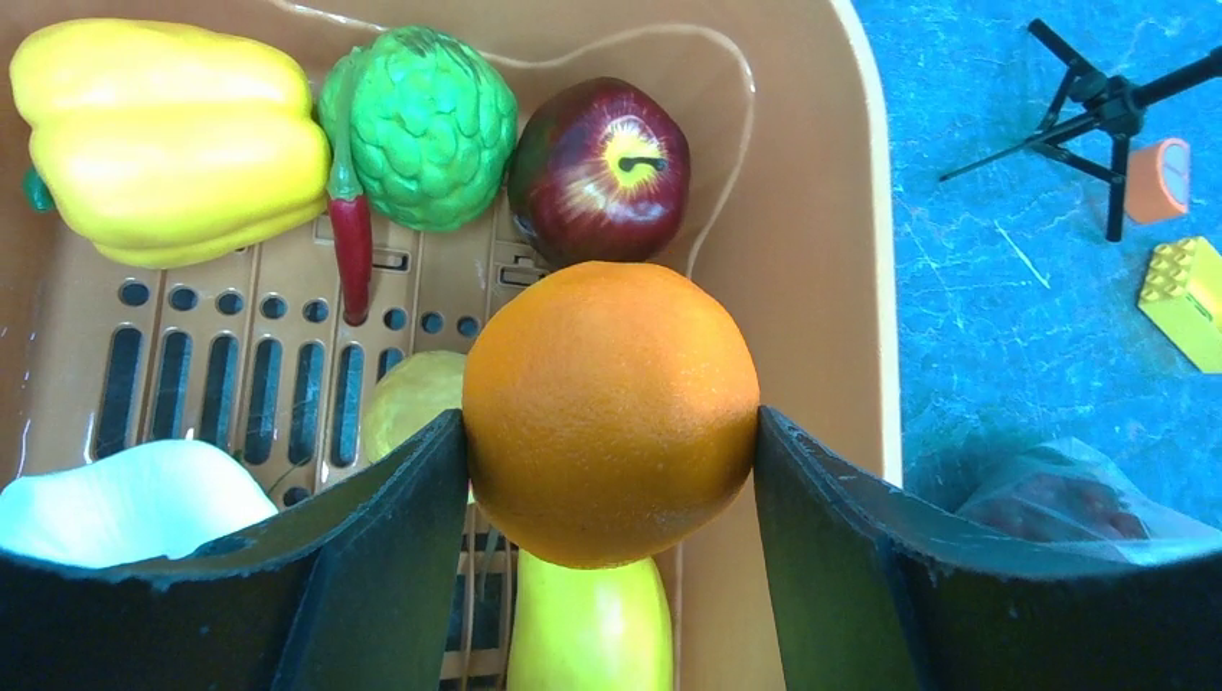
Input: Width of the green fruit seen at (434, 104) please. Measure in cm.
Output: 6.2
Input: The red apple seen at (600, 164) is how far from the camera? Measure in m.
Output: 0.223
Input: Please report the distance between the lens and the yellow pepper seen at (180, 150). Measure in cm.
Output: 19.4
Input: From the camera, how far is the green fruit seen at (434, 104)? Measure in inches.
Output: 8.4
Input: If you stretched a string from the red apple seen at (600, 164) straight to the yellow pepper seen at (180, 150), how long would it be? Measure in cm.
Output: 13.4
